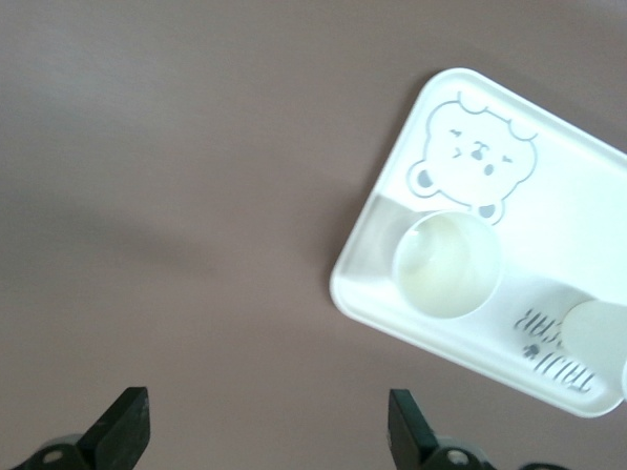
Operator: From the camera's view, which way would the cup have to be slid to move it toward the gripper, left or right?
Robot: Left
Operator: If the cup were shoved to the left across the picture, would it head toward the edge or the middle?
Robot: The middle
Operator: In the picture, is moving to the cream bear tray at column 481, row 151 from the centre a move towards or away from the left edge?
Robot: Away from
